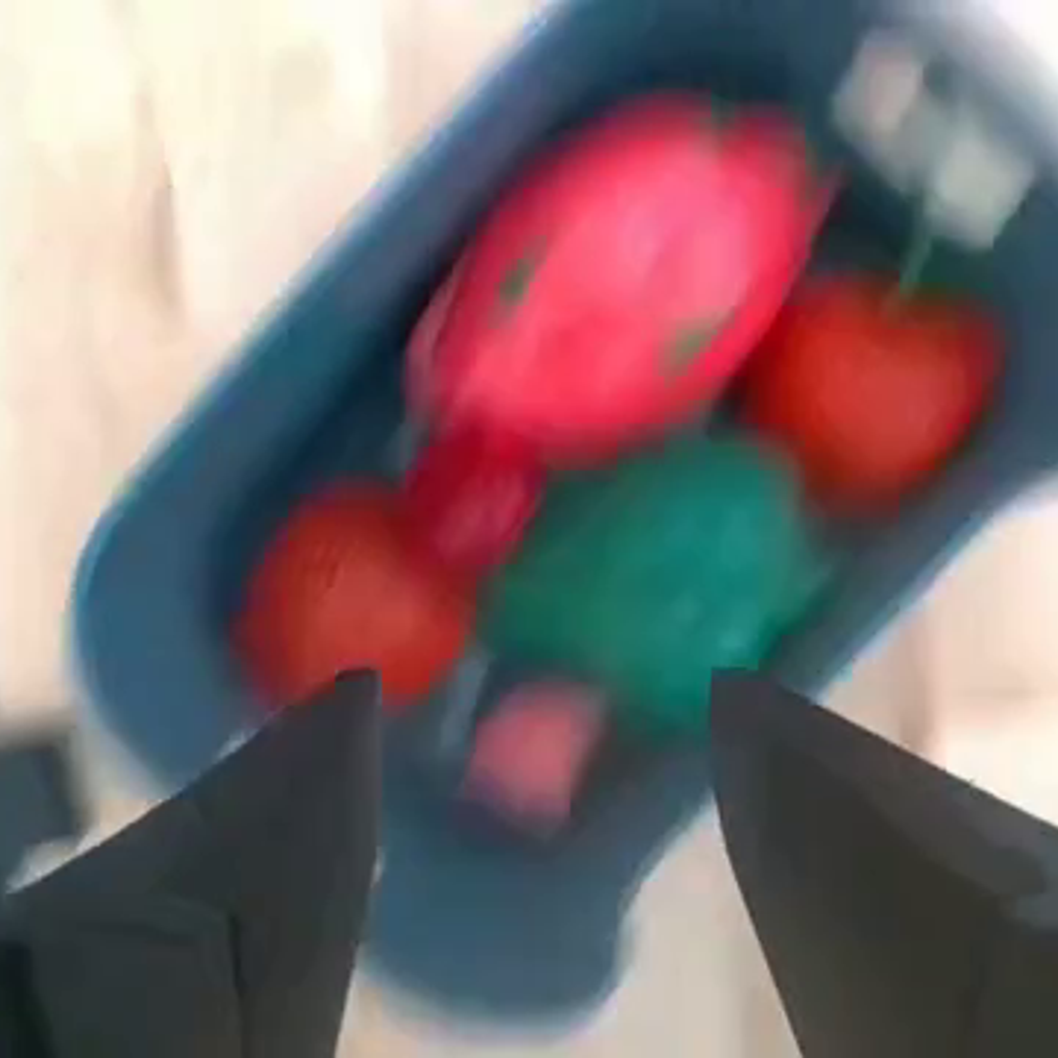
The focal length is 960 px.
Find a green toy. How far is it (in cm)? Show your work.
Position in the image: (656, 586)
Edges: (595, 682), (750, 442)
Apparent size = √((750 − 595)² + (682 − 442)²) = 286 px
Physical size ≈ 5.0 cm
Distance from the camera = focal length × physical size / apparent size = 960 × 5.0 / 286 = 16.8 cm
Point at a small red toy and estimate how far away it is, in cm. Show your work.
Position in the image: (609, 298)
Edges: (509, 195), (737, 366)
Apparent size = √((737 − 509)² + (366 − 195)²) = 285 px
Physical size ≈ 4.6 cm
Distance from the camera = focal length × physical size / apparent size = 960 × 4.6 / 285 = 15.5 cm
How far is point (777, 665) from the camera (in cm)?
16.9
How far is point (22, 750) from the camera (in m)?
0.206
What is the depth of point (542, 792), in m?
0.191
